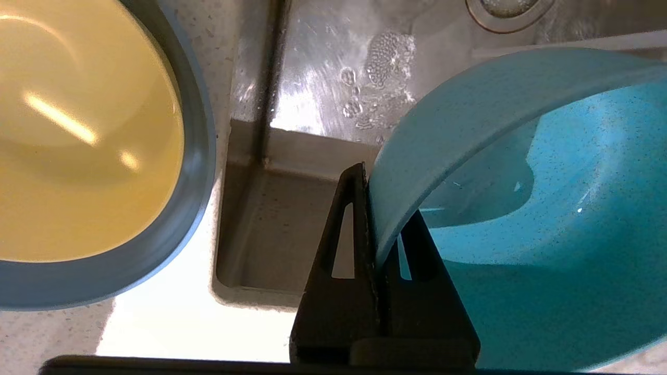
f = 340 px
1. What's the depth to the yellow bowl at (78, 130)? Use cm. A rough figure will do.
Maybe 16 centimeters.
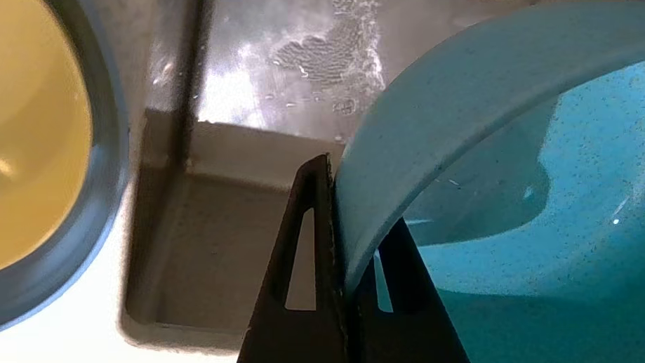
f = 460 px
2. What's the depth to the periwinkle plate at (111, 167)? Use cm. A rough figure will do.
Maybe 17 centimeters.
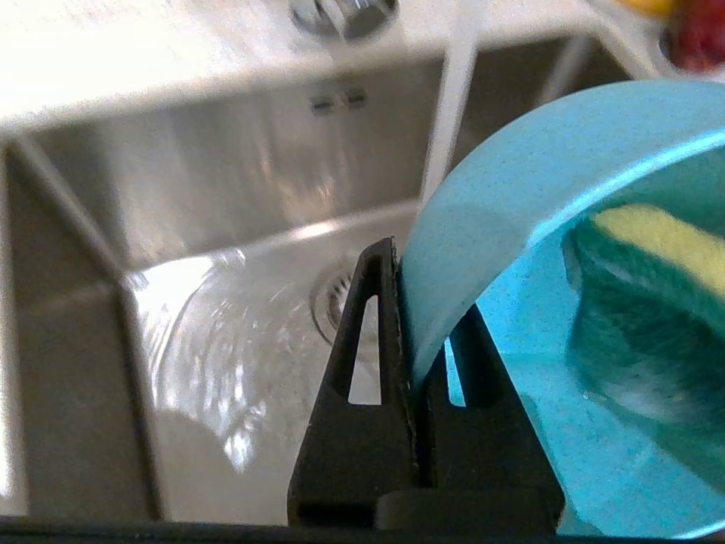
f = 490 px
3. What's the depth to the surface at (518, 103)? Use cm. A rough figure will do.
Maybe 52 centimeters.
